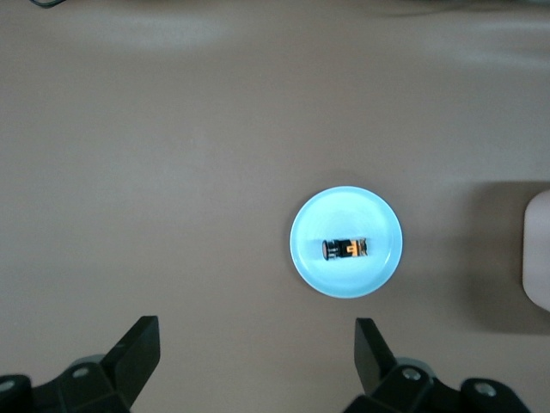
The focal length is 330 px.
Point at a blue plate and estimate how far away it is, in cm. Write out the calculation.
Position in the image: (342, 212)
Edges: (290, 242), (401, 242)
Size in the image = 401 − 290 = 111 px
Physical size ≈ 18.6 cm
Distance = focal length × physical size / size in the image = 330 × 18.6 / 111 = 55.3 cm
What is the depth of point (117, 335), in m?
0.594
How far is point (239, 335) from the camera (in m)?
0.584
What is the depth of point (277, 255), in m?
0.579
